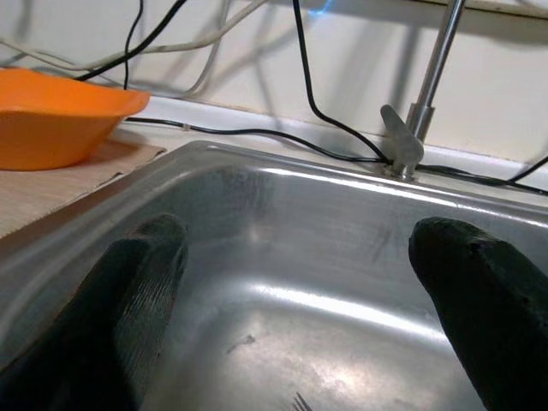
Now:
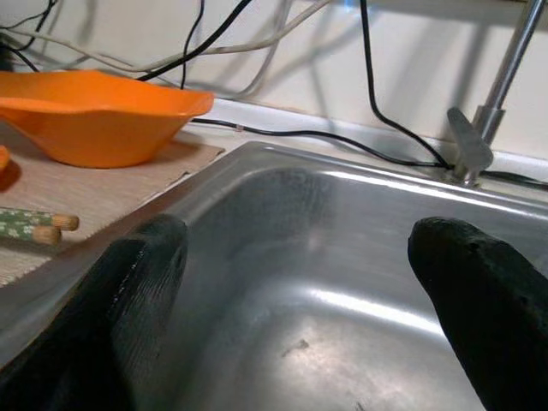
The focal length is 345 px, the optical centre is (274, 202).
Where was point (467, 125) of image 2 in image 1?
[399, 121]
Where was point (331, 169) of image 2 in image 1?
[275, 166]
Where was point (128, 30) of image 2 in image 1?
[67, 27]
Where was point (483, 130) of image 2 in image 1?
[416, 127]
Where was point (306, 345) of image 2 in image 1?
[253, 340]
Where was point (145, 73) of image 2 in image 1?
[88, 71]
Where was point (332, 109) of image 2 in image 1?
[279, 107]
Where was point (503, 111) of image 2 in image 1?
[433, 109]
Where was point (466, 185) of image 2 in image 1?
[404, 179]
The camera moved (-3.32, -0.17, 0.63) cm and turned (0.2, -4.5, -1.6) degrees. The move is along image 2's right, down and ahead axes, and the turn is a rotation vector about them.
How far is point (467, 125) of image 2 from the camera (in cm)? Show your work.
In image 1: (399, 121)
Lens distortion: small
Corrected for the turn = (399, 121) rotated by (-0.2, 4.5, 1.6) degrees = (433, 124)
Disparity in x = 433 - 467 = -34 px
Pixels from centre = 433 - 274 = 159 px
Depth = (focal length × move right - pixels from centre × move ahead) / disparity = (345 × (-3.32) - 159 × 0.63) / (-34) = (-1145.4 - 100.17) / (-34) = -1245.57 / (-34) = 36.6 cm
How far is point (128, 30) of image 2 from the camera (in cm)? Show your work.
In image 1: (67, 27)
Lens distortion: small
Corrected for the turn = (67, 27) rotated by (-0.2, 4.5, 1.6) degrees = (107, 31)
Disparity in x = 107 - 128 = -21 px
Pixels from centre = 107 - 274 = -167 px
Depth = (focal length × move right - pixels from centre × move ahead) / disparity = (345 × (-3.32) - (-167) × 0.63) / (-21) = (-1145.4 - (-105.21)) / (-21) = -1040.19 / (-21) = 49.5 cm
